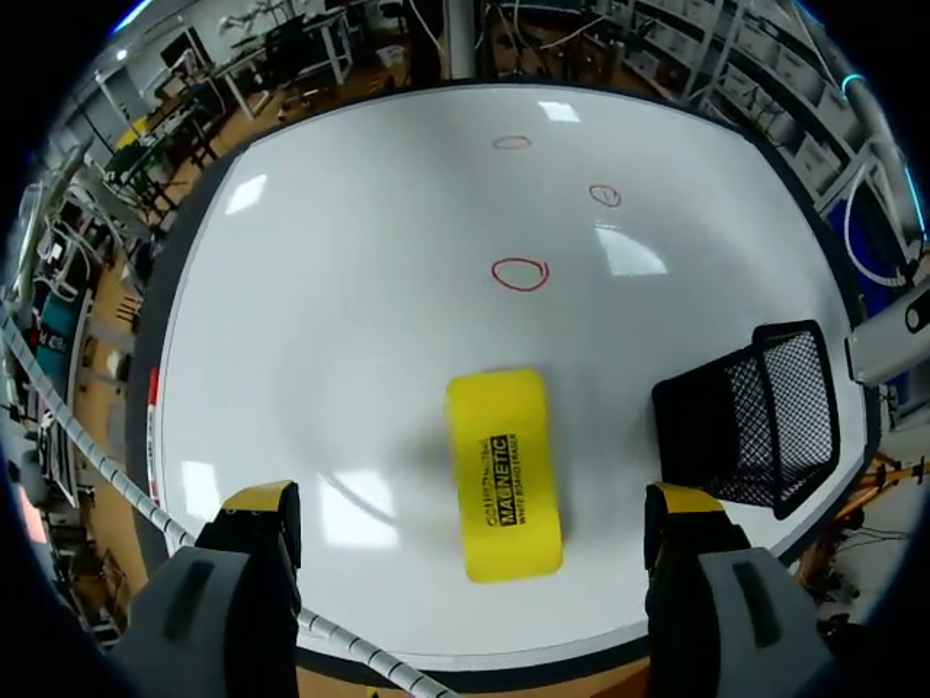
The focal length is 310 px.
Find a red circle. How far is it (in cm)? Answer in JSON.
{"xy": [541, 268], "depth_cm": 20.0}
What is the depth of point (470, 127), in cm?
25.4
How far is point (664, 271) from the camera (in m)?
0.197
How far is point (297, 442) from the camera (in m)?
0.173
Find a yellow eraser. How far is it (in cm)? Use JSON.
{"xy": [496, 410], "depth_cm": 14.9}
